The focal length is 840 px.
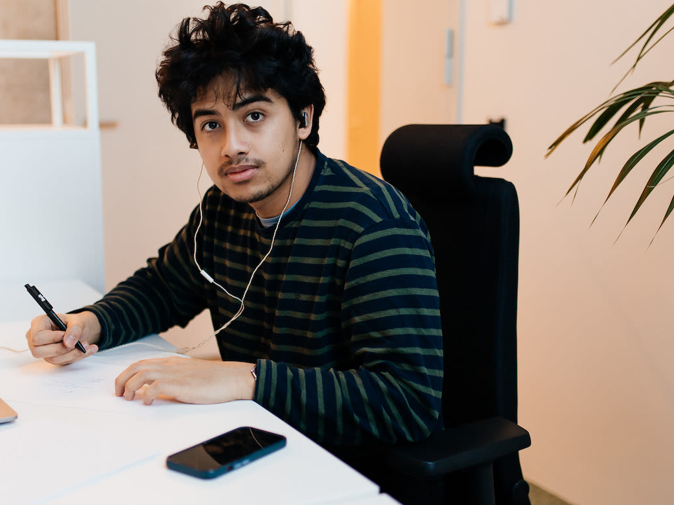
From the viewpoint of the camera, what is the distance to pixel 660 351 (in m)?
2.12

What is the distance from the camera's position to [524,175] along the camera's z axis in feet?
8.32

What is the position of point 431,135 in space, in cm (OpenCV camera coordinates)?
(15, -19, 139)

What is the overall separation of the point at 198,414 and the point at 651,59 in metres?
1.56

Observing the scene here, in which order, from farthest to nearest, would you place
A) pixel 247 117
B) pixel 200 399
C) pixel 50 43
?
pixel 50 43
pixel 247 117
pixel 200 399

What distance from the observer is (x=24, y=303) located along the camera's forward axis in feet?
5.85

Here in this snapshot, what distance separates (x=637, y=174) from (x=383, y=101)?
1.26 m

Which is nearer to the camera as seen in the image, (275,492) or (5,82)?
(275,492)

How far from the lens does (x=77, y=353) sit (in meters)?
1.34

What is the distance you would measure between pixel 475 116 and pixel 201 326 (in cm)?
154

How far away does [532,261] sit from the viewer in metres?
2.52

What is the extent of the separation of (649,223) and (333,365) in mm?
1140

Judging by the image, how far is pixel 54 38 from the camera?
331cm

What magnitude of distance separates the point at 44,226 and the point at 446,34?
4.78 ft

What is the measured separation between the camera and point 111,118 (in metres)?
3.25

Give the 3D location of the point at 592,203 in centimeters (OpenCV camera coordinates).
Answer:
(69, -13, 230)

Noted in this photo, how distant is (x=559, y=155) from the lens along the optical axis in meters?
2.41

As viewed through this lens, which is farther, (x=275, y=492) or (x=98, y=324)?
(x=98, y=324)

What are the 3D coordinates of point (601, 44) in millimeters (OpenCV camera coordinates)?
(695, -545, 2250)

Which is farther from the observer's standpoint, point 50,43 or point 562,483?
point 562,483

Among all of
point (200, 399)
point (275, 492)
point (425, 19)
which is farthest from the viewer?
point (425, 19)

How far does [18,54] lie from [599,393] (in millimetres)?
1745

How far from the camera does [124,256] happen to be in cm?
333
